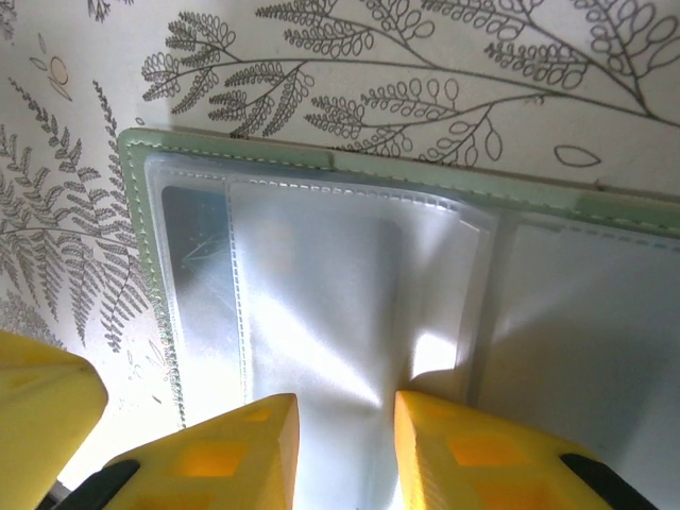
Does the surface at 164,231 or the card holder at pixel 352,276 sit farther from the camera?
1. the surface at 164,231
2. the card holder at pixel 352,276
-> 1
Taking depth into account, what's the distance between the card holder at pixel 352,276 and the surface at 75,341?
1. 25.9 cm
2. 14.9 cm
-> 2
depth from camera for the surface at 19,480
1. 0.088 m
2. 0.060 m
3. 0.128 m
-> 1
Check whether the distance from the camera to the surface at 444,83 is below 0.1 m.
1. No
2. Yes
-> 2
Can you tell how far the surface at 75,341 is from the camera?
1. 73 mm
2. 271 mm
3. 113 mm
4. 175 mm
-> 4
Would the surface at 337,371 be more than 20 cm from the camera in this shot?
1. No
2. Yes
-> 1
